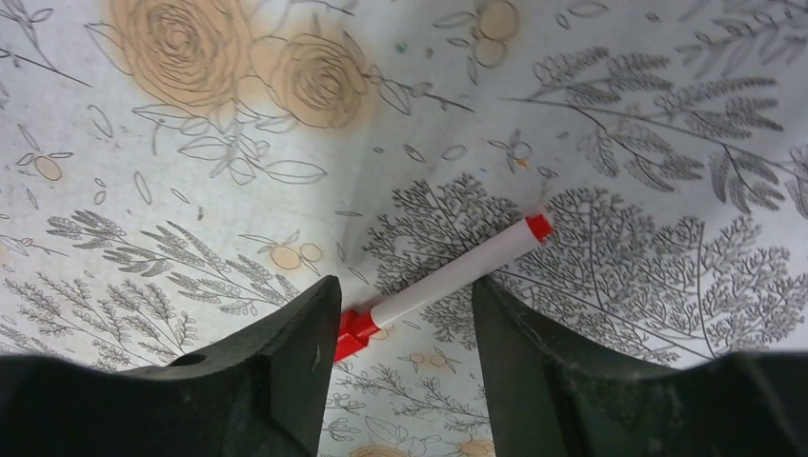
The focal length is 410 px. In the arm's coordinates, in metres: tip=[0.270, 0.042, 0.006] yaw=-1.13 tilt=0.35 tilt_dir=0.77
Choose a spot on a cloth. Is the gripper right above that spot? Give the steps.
Cloth: pixel (259, 145)
Where the gripper would land: (407, 275)
Offset right in the image ≈ -0.047 m
Offset up in the image ≈ 0.050 m
Image right, in the arm's axes = (cos(yaw), sin(yaw)) = (cos(-1.13), sin(-1.13)) = (0.427, -0.904)
Image up, in the arm's axes = (-sin(yaw), cos(yaw)) = (0.904, 0.427)
Move = offset right * image right + offset up * image up = -0.047 * (0.427, -0.904) + 0.050 * (0.904, 0.427) = (0.025, 0.064) m
Target = tip + move = (0.270, 0.042) + (0.025, 0.064) = (0.295, 0.106) m
Distance to move = sqrt(0.025^2 + 0.064^2) = 0.069 m
Lined up (within 0.02 m)? 0.069 >= 0.02, so no
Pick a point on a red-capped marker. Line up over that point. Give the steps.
Red-capped marker: pixel (520, 238)
Where the gripper would land: (407, 275)
Offset right in the image ≈ 0.038 m
Offset up in the image ≈ 0.021 m
Image right, in the arm's axes = (cos(yaw), sin(yaw)) = (cos(-1.13), sin(-1.13)) = (0.427, -0.904)
Image up, in the arm's axes = (-sin(yaw), cos(yaw)) = (0.904, 0.427)
Move = offset right * image right + offset up * image up = 0.038 * (0.427, -0.904) + 0.021 * (0.904, 0.427) = (0.035, -0.025) m
Target = tip + move = (0.270, 0.042) + (0.035, -0.025) = (0.305, 0.017) m
Distance to move = sqrt(0.035^2 + (-0.025)^2) = 0.043 m
Lined up before moving (within 0.02 m)? 0.043 >= 0.02, so no
